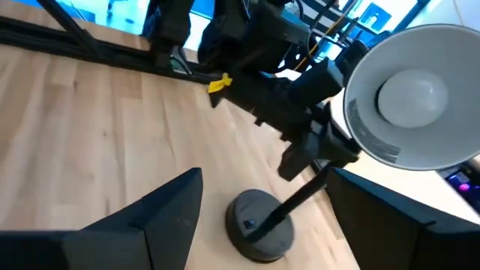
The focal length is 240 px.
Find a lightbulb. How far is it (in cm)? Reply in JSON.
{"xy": [412, 94], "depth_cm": 24.3}
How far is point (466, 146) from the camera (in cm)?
22.8
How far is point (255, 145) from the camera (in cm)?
60.3
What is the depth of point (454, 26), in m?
0.205
